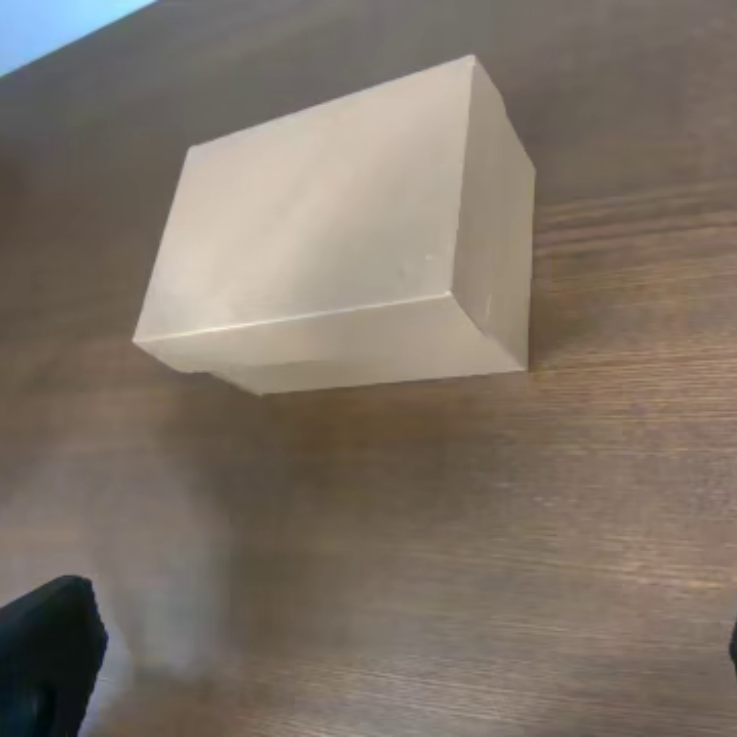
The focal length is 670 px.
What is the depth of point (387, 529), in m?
0.372
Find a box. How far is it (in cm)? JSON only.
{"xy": [340, 279], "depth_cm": 30.9}
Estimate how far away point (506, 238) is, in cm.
35.1
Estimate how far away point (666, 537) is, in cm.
30.3
